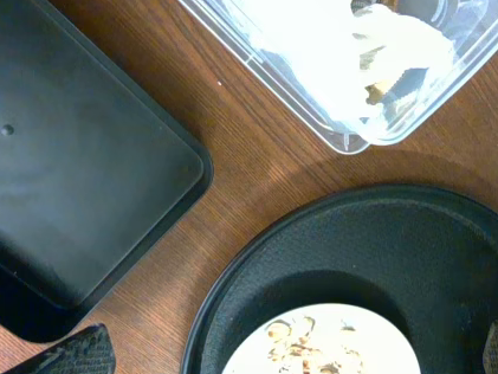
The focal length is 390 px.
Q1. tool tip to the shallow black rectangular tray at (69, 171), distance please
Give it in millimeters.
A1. 271 mm

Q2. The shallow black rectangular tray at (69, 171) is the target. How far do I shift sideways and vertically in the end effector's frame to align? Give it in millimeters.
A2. 178 mm to the left, then 30 mm down

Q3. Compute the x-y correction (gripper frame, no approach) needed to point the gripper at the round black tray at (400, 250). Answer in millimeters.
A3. 88 mm to the right, then 115 mm down

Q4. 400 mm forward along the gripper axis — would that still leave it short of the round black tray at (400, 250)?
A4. nope

